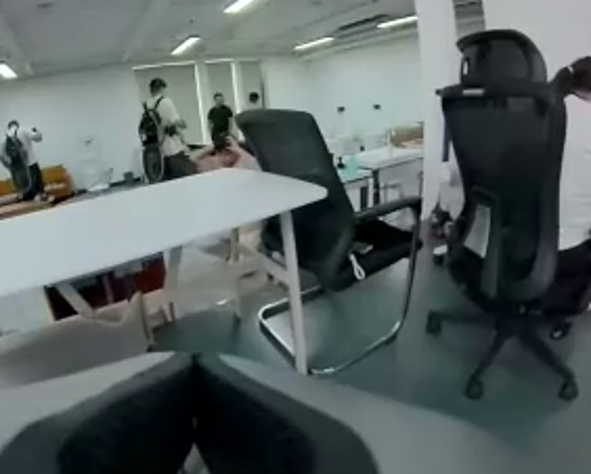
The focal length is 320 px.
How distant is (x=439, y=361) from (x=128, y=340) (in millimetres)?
1200

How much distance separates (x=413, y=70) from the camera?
5.544 m

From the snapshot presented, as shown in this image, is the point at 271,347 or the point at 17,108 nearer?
the point at 271,347

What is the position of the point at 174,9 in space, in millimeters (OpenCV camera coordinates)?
(-1475, -3106, 3443)

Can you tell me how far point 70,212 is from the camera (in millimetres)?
871

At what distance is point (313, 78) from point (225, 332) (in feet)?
15.915

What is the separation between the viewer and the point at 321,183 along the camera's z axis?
0.949 m

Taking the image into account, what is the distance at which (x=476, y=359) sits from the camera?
1263 millimetres

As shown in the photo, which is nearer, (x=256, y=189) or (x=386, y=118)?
(x=256, y=189)

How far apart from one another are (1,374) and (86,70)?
581.8 cm

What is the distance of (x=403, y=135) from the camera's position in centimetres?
320.6

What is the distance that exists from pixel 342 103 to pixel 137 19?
366.6 cm

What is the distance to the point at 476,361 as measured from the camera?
1.255 metres

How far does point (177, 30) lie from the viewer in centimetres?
409.0

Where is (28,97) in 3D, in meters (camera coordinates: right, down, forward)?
(-4.437, -2.360, 3.796)

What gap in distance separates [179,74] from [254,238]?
161.94 inches

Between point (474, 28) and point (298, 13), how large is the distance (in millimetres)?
2988

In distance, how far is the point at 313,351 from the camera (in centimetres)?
137.1

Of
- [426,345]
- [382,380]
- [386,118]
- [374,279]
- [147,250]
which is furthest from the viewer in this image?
[386,118]

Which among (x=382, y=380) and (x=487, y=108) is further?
(x=382, y=380)

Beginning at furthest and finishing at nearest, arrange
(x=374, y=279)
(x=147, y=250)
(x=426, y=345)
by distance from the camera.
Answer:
(x=374, y=279)
(x=426, y=345)
(x=147, y=250)

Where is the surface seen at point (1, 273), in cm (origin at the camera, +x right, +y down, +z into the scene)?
(-58.7, 9.7, 47.1)

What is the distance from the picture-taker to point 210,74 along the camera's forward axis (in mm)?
4671
